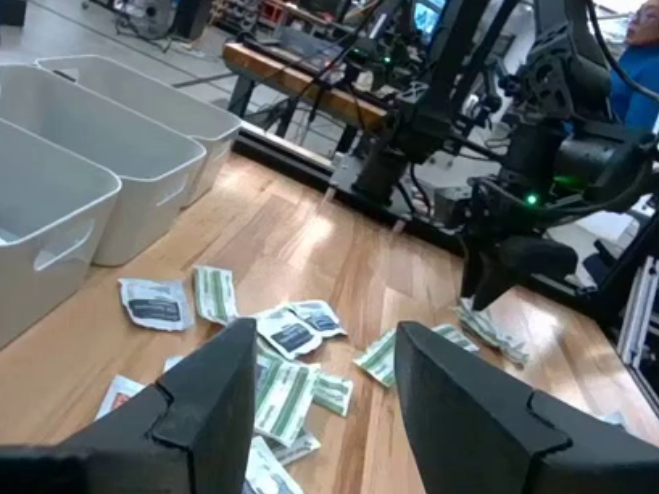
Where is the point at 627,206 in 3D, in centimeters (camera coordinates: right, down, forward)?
(27.0, -3.6, 50.1)

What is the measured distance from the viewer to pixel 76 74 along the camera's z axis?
0.567 m

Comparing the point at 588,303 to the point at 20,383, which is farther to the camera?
the point at 588,303

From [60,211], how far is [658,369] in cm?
77.9

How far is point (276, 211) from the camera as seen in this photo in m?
0.625

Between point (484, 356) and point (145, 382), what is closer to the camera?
point (145, 382)

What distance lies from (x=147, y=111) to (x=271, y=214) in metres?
0.186

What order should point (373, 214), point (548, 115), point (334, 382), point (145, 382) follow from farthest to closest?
1. point (373, 214)
2. point (548, 115)
3. point (334, 382)
4. point (145, 382)

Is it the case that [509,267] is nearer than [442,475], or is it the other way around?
[442,475]

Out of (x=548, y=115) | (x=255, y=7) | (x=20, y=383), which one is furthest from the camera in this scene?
(x=255, y=7)

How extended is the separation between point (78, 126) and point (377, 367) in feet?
1.159

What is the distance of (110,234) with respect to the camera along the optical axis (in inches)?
14.12

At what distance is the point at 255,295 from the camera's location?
0.444m

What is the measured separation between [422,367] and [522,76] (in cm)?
53.5

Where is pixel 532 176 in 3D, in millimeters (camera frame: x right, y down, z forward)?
(202, -71, 545)

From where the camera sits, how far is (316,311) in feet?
1.505

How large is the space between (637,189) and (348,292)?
27.6cm

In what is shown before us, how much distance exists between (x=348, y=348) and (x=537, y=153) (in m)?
0.282

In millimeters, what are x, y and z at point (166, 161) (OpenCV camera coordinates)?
(-150, -78, 469)

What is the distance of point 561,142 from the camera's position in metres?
0.529

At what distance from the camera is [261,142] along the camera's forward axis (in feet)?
2.568

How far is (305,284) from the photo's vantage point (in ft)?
1.639

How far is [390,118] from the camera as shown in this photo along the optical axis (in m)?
0.709
